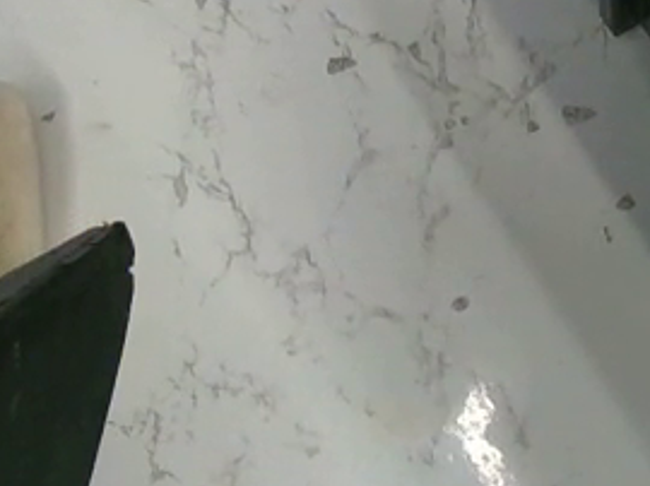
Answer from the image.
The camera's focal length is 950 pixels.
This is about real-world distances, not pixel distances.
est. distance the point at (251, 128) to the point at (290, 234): 41 mm
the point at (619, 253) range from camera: 304 mm
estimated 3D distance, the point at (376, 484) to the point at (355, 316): 55 mm
